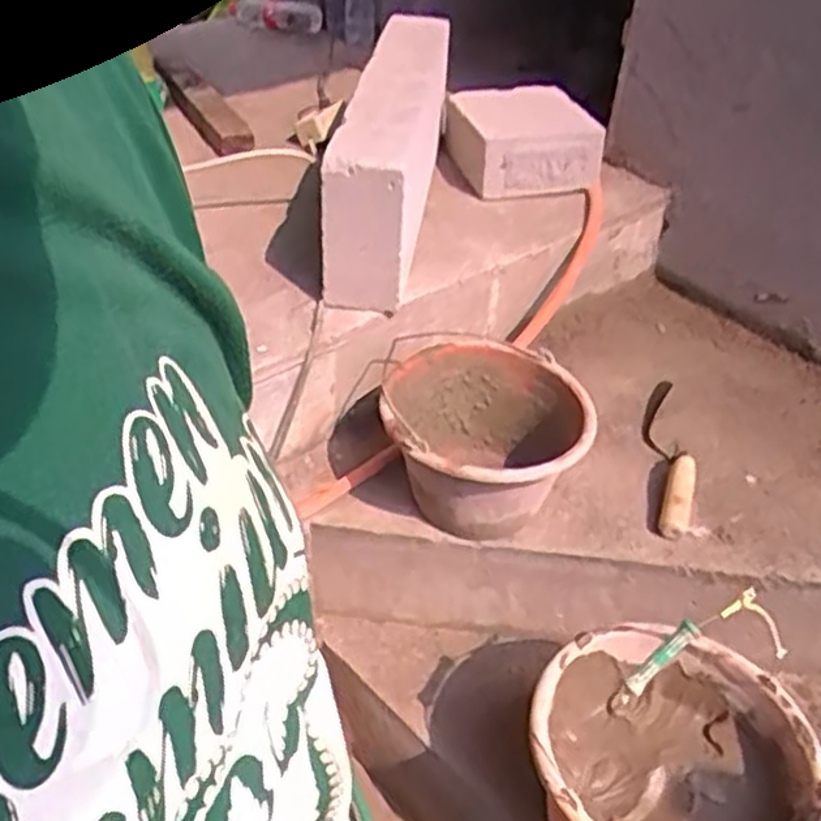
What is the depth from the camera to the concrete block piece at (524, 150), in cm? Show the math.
Edge pixels: (444, 138), (605, 138)
Physical size parallel to the image plane ~ 25.8 cm
Apparent size = 605 - 444 = 161 px
Focal length ~ 880 px
Depth = focal length * physical size / apparent size = 880 * 25.8 / 161 = 141.0 cm
